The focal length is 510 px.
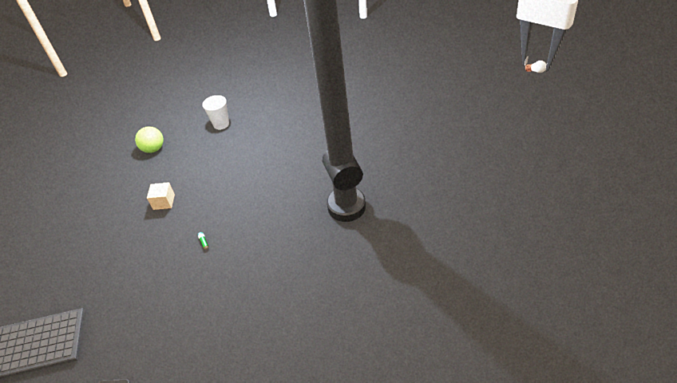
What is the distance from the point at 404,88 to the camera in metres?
1.71

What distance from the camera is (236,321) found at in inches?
45.99

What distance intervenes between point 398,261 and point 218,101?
2.628ft

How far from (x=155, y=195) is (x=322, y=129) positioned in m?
0.54

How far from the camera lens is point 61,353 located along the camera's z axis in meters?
1.13

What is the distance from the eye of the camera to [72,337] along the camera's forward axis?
3.789 feet

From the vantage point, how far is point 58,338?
115.6 centimetres

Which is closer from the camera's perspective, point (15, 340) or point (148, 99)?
point (15, 340)

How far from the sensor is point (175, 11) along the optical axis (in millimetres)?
2220

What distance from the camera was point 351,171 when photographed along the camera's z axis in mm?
1220

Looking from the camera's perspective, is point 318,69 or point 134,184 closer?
point 318,69

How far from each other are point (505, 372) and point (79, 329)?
94.5 centimetres

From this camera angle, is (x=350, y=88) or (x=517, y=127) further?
(x=350, y=88)

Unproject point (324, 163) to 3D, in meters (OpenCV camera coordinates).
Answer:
(-0.035, -0.070, 1.265)

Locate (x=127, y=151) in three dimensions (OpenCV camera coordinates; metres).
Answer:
(-0.665, -0.127, 1.609)

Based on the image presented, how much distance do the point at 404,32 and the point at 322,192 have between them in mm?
862

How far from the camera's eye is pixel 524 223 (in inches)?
50.77
